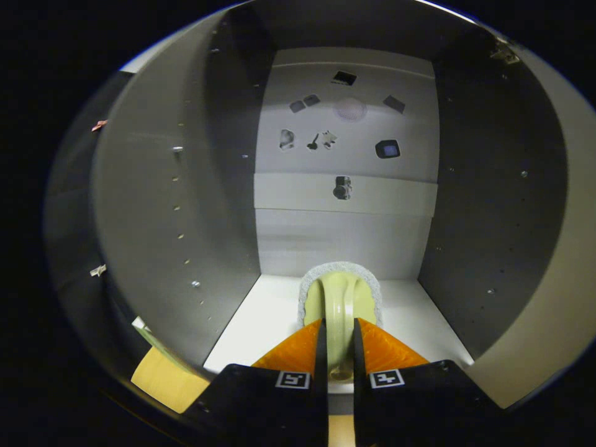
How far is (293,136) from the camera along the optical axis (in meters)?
0.345

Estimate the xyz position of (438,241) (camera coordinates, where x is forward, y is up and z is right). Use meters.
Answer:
(0.307, -0.036, 0.254)

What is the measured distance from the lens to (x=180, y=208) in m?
0.187

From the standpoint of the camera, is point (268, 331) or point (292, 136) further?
point (292, 136)

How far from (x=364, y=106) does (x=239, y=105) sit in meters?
0.223

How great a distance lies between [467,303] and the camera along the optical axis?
0.192 meters

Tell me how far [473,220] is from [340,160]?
0.250 m

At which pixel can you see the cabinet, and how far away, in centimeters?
(174, 205), 17.8 centimeters

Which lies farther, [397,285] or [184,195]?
[397,285]

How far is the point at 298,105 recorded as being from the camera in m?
0.326

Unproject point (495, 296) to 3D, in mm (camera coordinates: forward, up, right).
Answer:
(138, -100, 225)

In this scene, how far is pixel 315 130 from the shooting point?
337 mm

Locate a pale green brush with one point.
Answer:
[341, 298]

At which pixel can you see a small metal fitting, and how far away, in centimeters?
[342, 187], 35.5 centimeters

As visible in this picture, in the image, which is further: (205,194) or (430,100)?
(430,100)

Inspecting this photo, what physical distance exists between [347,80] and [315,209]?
1.011 feet

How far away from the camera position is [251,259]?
0.382 m

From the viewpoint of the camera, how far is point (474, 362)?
4.93 inches

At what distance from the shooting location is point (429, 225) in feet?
1.120

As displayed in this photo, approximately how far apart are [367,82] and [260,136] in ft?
0.795
